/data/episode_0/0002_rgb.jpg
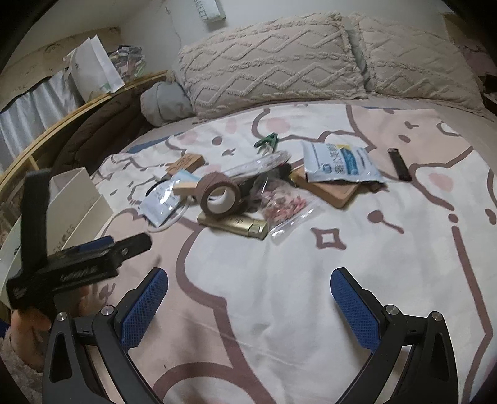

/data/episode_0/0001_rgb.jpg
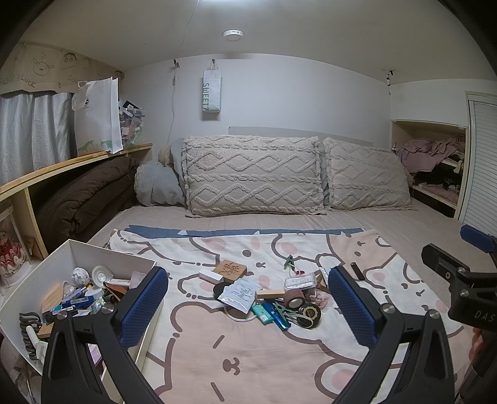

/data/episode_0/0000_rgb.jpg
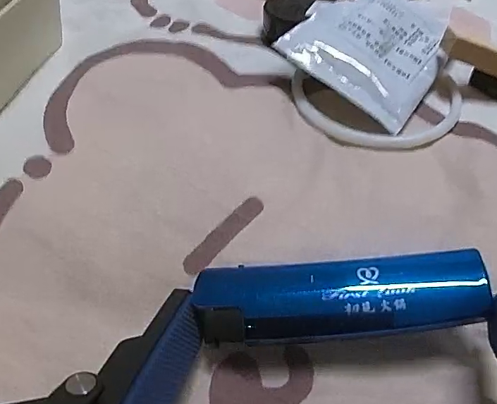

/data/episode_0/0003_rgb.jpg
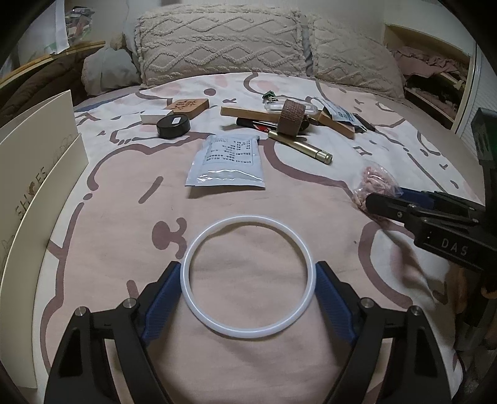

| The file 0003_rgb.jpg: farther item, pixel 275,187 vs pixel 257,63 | pixel 257,63 |
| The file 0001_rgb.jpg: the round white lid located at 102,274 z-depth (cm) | 32 |
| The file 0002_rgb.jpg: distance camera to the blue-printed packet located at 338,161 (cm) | 18 |
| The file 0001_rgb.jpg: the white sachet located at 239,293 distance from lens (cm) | 38 |
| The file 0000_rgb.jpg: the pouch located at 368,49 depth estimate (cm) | 18 |
